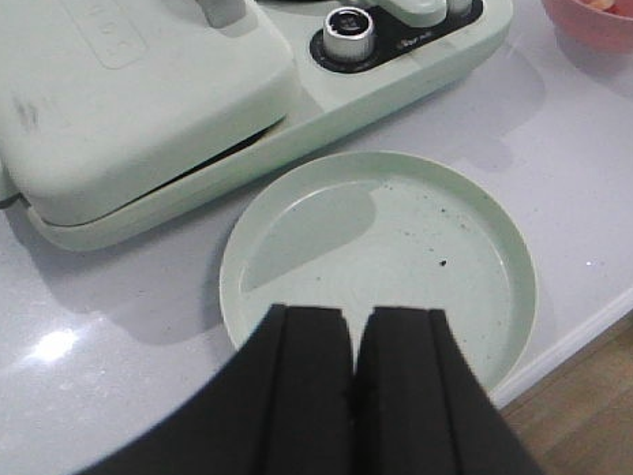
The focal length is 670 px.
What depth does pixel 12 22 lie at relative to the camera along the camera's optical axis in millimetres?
392

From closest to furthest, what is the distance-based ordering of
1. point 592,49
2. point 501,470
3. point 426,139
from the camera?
point 501,470
point 426,139
point 592,49

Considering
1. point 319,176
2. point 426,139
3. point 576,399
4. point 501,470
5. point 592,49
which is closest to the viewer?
point 501,470

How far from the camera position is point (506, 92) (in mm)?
499

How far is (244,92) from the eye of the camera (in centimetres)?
36.6

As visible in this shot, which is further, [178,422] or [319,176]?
[319,176]

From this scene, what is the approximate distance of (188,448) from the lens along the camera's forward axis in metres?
0.077

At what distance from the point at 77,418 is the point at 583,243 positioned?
31.7 cm

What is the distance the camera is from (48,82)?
370 millimetres

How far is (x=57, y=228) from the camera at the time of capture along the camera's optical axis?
0.367 metres

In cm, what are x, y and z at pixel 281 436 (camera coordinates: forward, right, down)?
(8.3, -0.4, 2.4)

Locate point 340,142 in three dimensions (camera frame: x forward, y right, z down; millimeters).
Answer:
(472, 17, -67)

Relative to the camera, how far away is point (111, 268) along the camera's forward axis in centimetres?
42.2

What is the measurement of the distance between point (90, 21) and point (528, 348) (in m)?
0.315

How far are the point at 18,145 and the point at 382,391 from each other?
12.43 inches

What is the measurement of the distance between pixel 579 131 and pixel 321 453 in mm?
452

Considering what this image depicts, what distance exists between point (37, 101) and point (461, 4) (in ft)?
0.898

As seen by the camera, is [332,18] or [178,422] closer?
[178,422]

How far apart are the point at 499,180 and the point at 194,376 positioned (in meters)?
0.237

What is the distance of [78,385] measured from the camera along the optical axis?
1.260 ft

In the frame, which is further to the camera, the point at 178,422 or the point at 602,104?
the point at 602,104

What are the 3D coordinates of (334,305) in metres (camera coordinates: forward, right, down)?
(0.402, 0.011, 0.040)

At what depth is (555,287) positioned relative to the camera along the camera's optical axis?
40.9 cm
